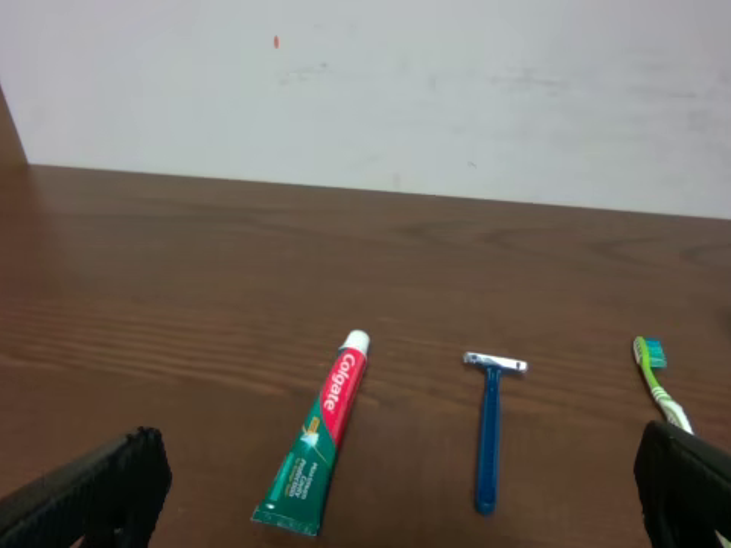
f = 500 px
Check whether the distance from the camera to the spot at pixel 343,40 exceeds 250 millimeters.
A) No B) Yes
B
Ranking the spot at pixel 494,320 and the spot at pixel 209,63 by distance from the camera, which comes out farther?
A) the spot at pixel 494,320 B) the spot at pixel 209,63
B
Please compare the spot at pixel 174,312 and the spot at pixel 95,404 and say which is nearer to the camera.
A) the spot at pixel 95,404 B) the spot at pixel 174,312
A
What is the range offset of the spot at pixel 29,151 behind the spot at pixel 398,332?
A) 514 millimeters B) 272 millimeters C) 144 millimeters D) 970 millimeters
B
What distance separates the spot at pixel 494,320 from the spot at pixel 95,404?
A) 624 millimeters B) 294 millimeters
B
